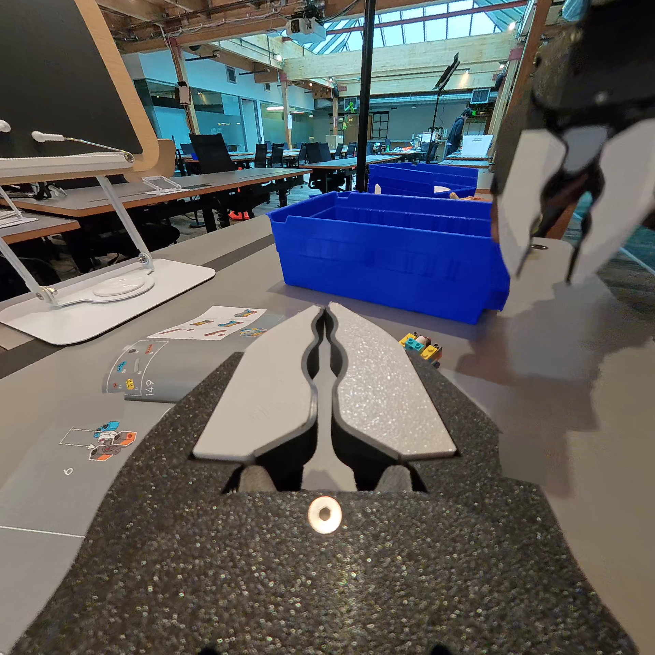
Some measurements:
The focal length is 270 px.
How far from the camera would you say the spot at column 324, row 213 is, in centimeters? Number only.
48
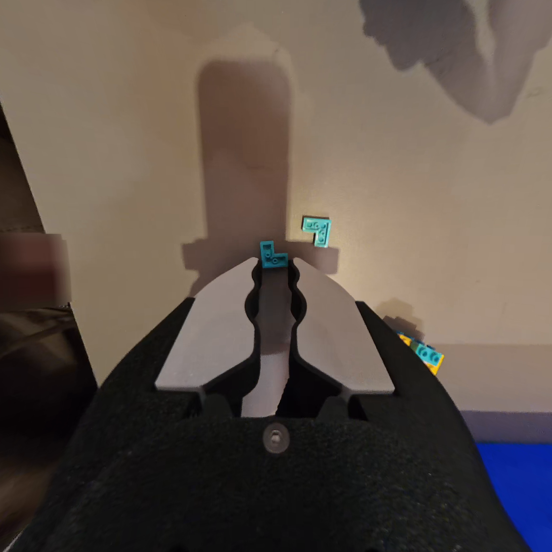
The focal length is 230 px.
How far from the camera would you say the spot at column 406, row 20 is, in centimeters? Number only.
11
